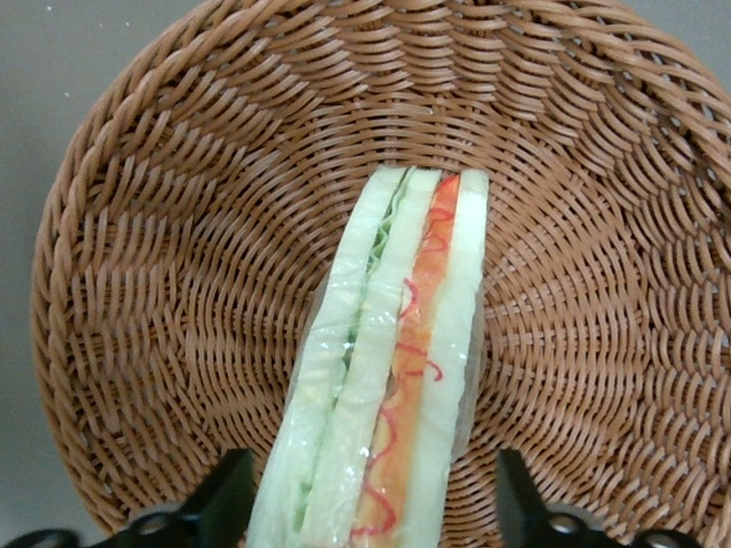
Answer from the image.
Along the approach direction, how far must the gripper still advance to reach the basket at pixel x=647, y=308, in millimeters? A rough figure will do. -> 64 mm from the fingertips.
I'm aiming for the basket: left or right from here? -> Looks like right.
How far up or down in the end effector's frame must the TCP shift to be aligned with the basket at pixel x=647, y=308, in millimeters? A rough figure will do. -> Go 41 mm up.
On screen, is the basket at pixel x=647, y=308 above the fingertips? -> Yes.
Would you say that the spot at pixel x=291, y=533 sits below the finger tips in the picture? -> Yes.
